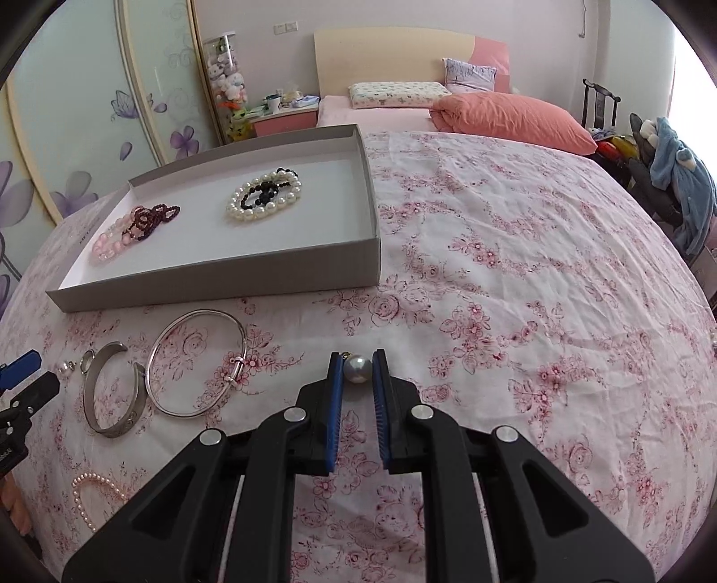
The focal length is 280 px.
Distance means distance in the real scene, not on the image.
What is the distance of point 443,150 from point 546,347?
0.838 ft

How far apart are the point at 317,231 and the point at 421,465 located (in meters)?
0.166

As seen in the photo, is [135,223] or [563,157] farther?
[563,157]

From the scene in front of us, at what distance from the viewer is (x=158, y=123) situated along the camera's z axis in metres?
1.062

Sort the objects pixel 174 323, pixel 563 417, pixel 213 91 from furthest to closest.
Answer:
pixel 213 91 → pixel 174 323 → pixel 563 417

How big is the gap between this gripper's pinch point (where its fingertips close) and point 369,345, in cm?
1.3

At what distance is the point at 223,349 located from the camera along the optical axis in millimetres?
139

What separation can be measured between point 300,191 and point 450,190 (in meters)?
0.133

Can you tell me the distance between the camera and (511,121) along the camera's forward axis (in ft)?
2.611

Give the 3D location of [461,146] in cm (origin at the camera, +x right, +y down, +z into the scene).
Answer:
(12.9, -18.0, 29.5)

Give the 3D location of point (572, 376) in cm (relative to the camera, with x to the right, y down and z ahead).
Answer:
(11.6, 4.6, 11.1)

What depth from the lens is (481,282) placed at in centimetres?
15.7

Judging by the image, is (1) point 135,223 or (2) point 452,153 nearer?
(1) point 135,223

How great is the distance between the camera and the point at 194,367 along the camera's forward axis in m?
0.131

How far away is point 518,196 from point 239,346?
0.855 feet

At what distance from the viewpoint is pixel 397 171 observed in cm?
25.1

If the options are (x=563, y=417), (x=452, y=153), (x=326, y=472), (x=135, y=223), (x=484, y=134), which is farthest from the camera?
(x=484, y=134)

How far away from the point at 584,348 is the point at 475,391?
8.0cm

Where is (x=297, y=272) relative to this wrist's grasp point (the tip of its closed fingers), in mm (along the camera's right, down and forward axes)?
(-33, -46, 14)

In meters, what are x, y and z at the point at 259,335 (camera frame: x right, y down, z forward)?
(-0.054, 0.024, 0.143)

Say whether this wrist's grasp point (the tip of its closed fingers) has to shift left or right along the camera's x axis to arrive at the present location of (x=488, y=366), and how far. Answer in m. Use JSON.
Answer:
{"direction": "right", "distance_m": 0.064}

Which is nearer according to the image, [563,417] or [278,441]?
[278,441]

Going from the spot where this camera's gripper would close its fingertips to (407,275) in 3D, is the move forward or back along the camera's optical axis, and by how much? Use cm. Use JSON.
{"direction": "forward", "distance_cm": 3.5}

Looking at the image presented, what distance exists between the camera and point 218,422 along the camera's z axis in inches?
4.41

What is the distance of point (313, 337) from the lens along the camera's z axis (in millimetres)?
141

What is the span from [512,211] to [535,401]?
6.35 inches

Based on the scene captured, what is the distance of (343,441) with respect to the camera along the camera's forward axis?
0.349ft
